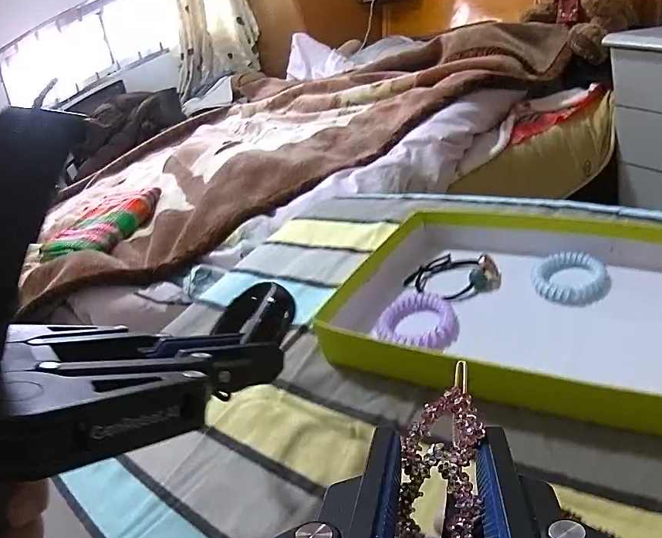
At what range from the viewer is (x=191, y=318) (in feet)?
1.396

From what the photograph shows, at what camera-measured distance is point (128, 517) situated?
24.9cm

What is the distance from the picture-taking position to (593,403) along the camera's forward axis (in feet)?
0.631

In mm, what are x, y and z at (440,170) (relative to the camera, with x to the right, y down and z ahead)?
(180, -169, 784)

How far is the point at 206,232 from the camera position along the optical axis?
28.72 inches

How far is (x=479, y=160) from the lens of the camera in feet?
2.832

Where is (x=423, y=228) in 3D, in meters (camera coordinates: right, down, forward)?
(0.076, -0.034, 0.389)

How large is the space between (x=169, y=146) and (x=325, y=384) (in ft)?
5.969

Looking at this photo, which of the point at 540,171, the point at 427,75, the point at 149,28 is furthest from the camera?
the point at 149,28

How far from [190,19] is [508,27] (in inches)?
82.12

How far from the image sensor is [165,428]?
13.9cm

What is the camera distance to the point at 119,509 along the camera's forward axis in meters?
0.256

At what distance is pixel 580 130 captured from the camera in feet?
3.032

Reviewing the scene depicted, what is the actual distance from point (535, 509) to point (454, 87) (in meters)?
0.936

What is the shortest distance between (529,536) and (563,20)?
1.307 m

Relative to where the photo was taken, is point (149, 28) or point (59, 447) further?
point (149, 28)

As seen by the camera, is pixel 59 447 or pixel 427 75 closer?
pixel 59 447

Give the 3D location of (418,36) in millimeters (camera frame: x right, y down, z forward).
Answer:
(350, -1083, 1991)

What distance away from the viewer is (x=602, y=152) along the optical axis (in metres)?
0.944

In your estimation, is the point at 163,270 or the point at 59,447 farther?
the point at 163,270

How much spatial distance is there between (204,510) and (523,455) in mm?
177

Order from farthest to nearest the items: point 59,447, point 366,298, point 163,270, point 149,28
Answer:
point 149,28 > point 163,270 > point 366,298 > point 59,447

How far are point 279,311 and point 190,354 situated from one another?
0.057 m
